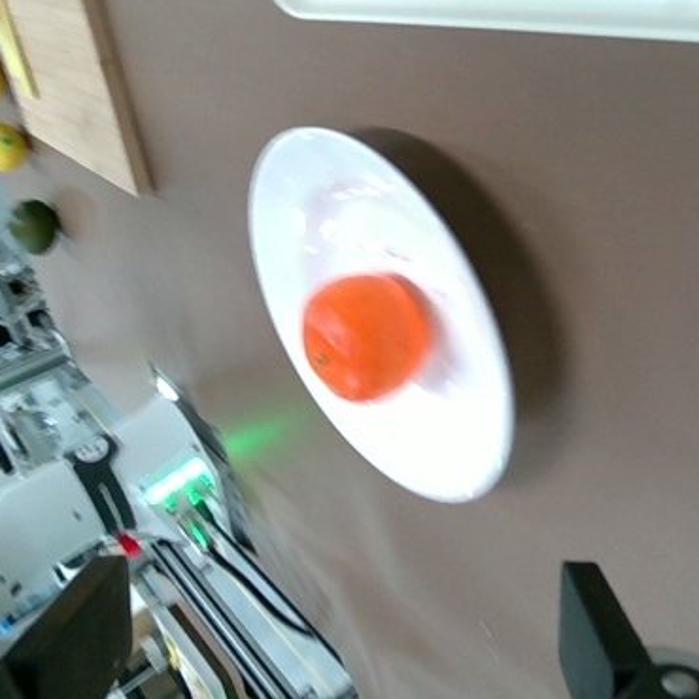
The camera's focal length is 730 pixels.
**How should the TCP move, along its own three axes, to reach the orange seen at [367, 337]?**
0.004 meters left, 0.020 meters up, 0.223 meters forward

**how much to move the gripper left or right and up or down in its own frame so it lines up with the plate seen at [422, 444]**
0.027 meters right, 0.051 meters down

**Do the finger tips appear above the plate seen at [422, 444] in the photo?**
no

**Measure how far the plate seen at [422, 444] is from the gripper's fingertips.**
0.275 meters

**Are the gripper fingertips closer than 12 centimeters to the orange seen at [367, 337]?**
no

